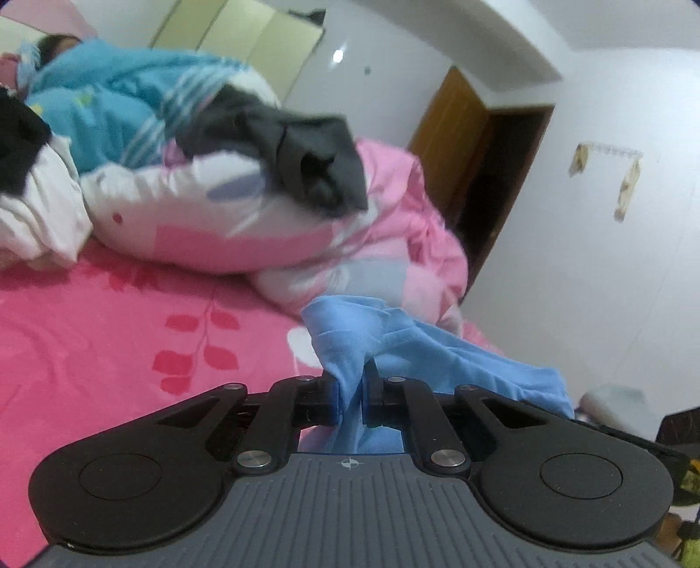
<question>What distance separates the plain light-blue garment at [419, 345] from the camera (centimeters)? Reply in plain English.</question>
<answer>16.5 cm, roughly.</answer>
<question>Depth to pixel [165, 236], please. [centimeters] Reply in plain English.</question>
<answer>41.6 cm.</answer>
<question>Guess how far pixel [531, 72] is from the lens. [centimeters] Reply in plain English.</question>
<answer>The depth is 197.6 cm.</answer>
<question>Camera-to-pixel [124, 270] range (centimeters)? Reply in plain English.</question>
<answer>Estimated at 42.3 cm.</answer>
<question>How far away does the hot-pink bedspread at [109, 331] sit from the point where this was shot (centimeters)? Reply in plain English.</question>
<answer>30.3 cm, roughly.</answer>
